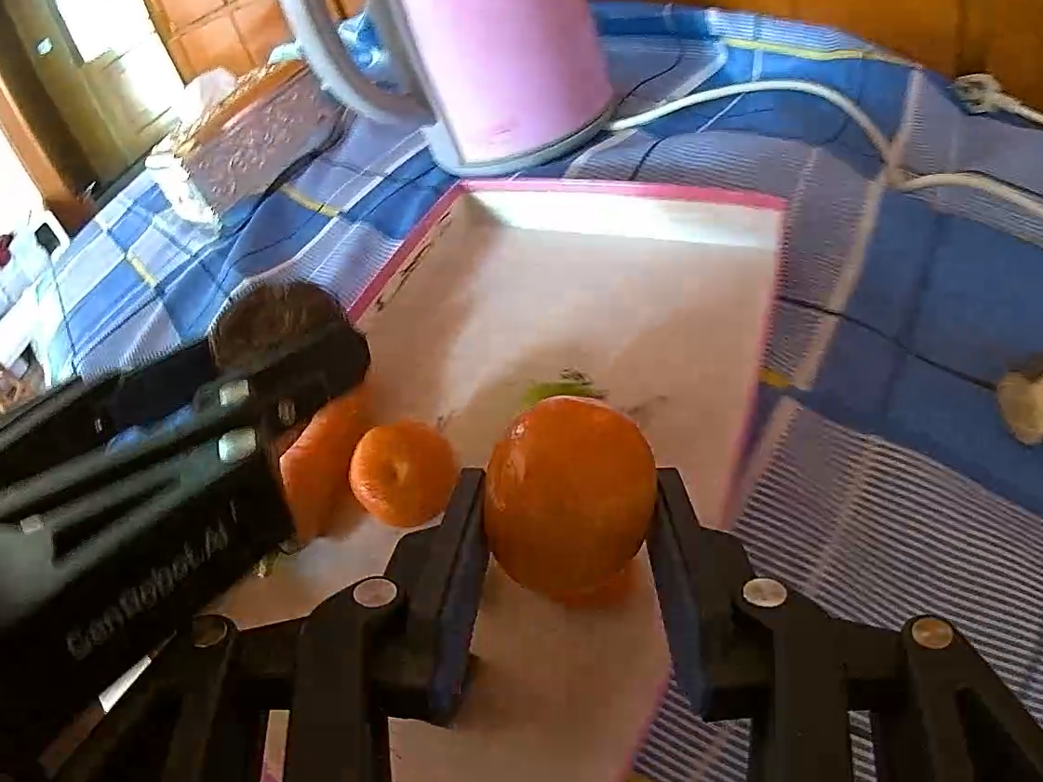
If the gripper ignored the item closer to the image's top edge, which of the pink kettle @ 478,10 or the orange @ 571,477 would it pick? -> the orange
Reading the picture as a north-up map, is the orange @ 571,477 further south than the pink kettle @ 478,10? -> yes
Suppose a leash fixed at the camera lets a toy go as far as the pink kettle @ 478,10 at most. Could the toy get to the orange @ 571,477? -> yes
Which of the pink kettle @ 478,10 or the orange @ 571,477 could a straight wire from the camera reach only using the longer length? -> the pink kettle
